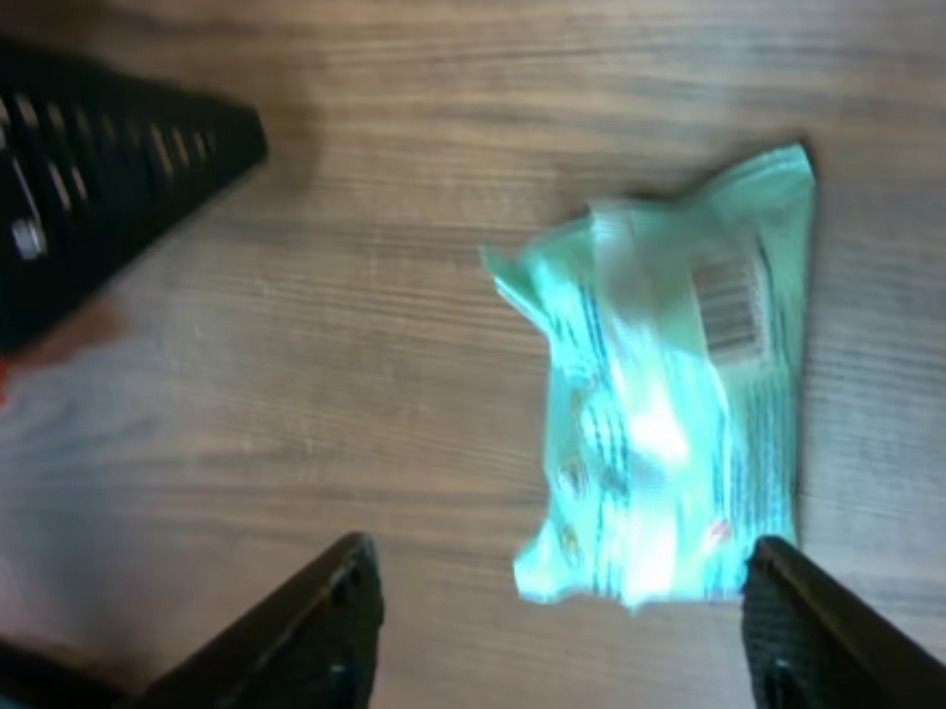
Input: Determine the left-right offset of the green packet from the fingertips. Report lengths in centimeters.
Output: I'd say 2.2 centimeters to the right.
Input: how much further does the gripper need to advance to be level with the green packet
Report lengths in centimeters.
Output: 7.7 centimeters in the pointing direction.
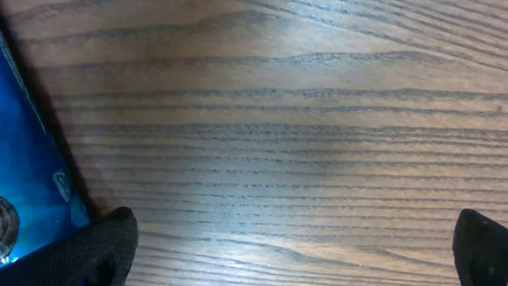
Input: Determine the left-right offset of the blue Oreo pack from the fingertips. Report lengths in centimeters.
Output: I'd say 10.4 centimeters to the left.
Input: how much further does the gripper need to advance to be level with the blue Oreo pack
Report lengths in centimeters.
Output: 2.4 centimeters in the pointing direction.
